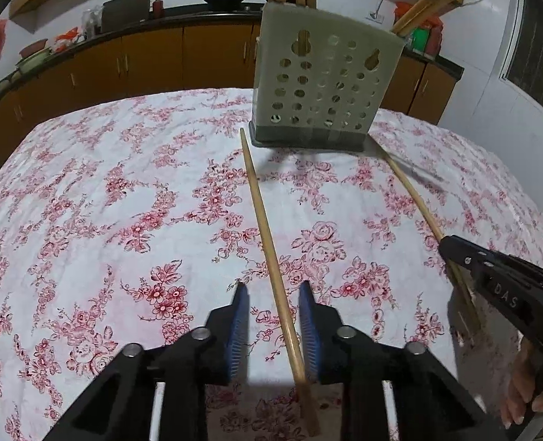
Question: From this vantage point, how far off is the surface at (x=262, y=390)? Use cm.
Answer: 9.7

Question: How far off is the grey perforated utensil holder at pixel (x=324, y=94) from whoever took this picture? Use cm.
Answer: 19.4

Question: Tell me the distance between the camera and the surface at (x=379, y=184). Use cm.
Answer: 21.6

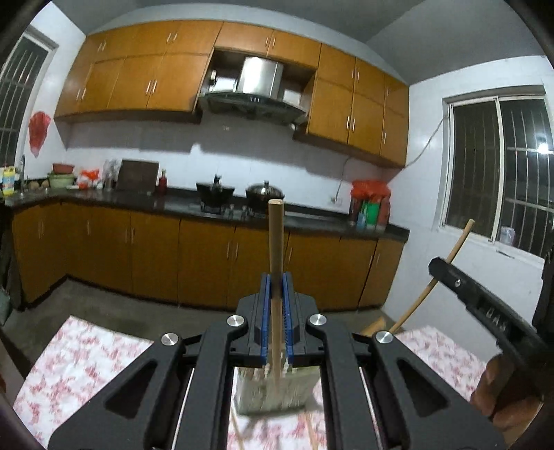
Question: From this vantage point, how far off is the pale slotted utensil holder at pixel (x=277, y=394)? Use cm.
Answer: 26.8

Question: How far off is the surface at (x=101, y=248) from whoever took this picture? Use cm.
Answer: 122.0

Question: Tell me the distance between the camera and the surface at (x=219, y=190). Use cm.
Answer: 149.9

